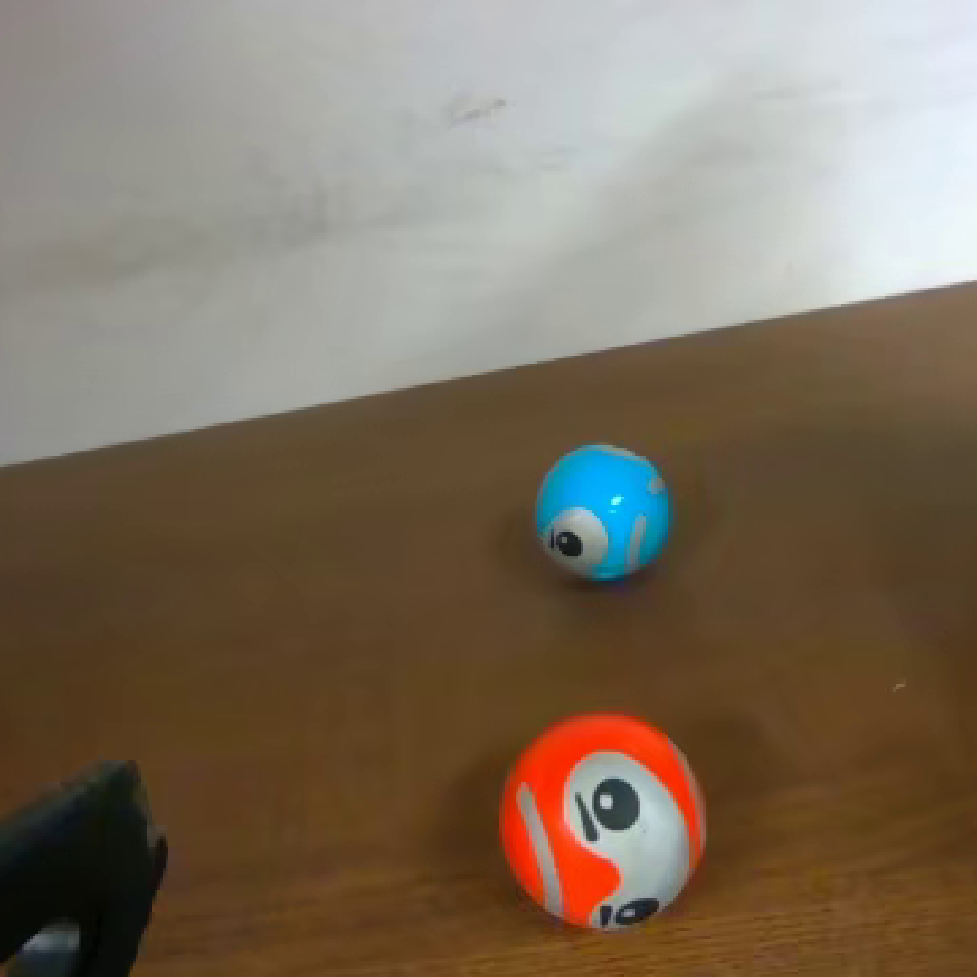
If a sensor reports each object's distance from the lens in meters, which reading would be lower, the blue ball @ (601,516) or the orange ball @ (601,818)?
the orange ball
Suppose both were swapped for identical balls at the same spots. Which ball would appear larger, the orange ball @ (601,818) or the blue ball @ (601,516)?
the orange ball
